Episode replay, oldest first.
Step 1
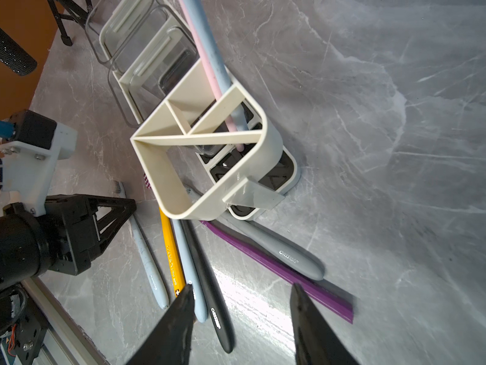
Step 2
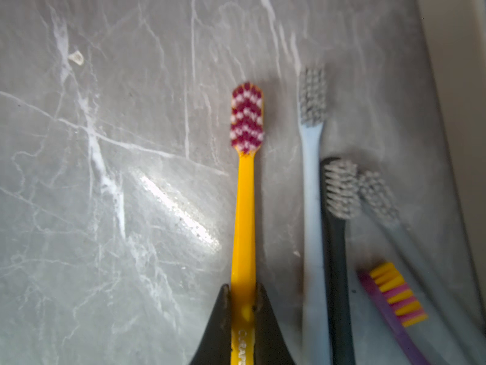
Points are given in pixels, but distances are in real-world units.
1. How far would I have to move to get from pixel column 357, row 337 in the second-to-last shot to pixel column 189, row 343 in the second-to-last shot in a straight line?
6.0 inches.
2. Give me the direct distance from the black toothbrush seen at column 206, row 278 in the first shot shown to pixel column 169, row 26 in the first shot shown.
9.0 inches.
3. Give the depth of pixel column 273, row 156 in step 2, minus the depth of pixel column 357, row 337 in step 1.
-3.1 inches.
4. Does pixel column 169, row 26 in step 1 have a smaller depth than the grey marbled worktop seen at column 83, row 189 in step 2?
Nope.
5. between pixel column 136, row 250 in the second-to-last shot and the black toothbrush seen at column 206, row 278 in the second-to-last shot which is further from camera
Pixel column 136, row 250 in the second-to-last shot.
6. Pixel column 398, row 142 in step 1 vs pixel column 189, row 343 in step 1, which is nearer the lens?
Pixel column 189, row 343 in step 1.
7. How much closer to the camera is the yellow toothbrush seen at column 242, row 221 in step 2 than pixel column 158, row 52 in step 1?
3.7 inches.
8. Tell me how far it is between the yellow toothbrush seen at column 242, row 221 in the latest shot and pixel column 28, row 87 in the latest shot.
5.0 inches.
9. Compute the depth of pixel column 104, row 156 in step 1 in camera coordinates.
13.3 inches.
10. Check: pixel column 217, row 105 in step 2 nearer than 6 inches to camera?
Yep.
